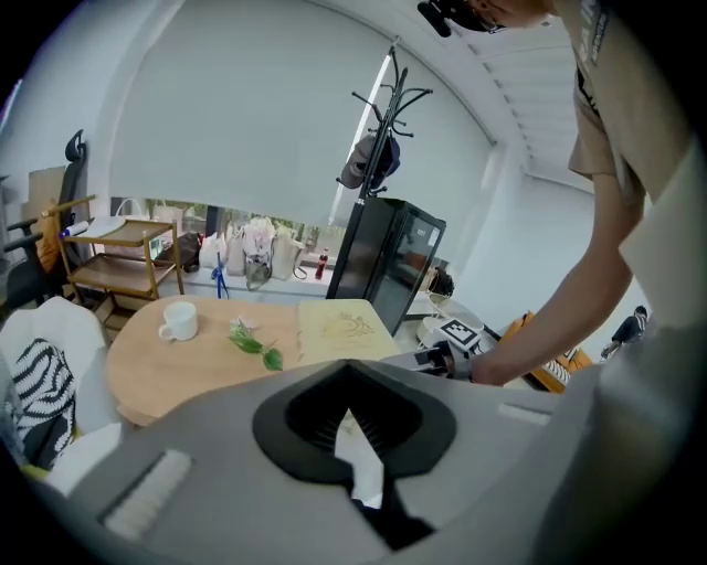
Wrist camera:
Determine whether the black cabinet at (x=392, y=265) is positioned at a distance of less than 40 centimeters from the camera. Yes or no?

no

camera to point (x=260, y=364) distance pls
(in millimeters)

about 431 millimeters

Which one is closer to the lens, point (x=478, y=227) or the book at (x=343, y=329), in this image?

the book at (x=343, y=329)

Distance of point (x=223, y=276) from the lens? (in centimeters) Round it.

about 90 centimeters

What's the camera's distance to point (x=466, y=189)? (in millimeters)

about 1597 millimeters

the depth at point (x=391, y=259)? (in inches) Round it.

about 33 inches

